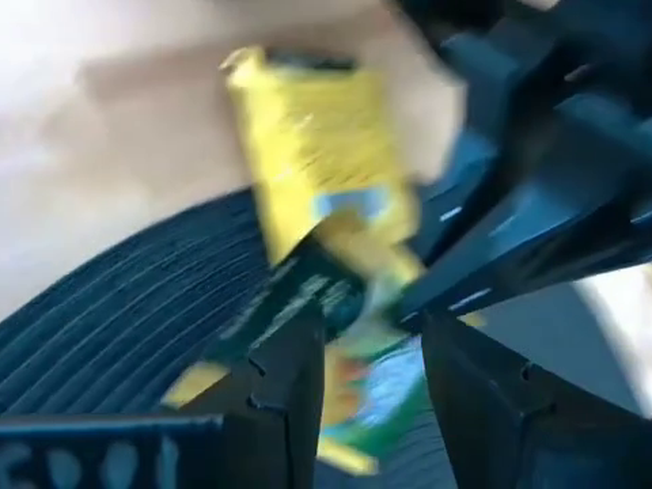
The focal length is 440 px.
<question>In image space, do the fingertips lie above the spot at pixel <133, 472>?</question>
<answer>Yes</answer>
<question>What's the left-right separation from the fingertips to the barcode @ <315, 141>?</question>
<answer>Left: 0.019 meters</answer>
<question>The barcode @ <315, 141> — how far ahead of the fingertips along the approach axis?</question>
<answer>0.063 meters</answer>
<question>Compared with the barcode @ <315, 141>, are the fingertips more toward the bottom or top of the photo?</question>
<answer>Bottom</answer>
